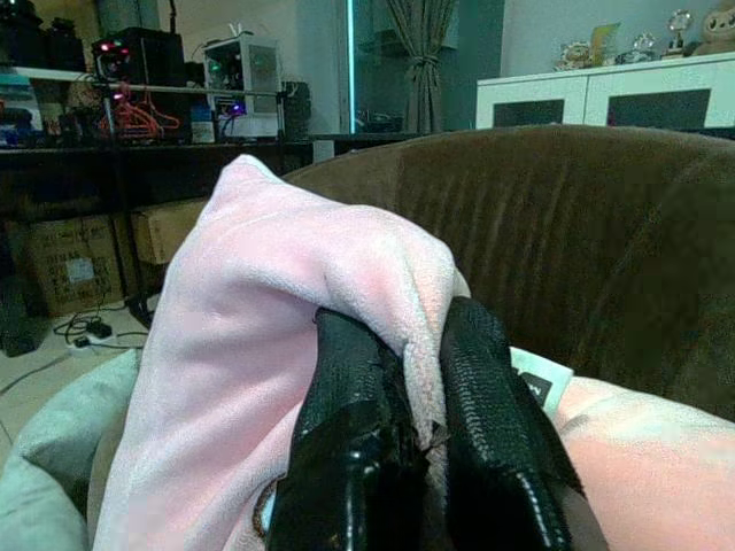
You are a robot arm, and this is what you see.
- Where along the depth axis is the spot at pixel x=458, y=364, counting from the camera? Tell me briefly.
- It's 0.067 m away.
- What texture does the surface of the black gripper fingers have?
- The black gripper fingers have a ridged, textured surface.
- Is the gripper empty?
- No, it's holding pink fabric
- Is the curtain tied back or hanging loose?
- Tied back
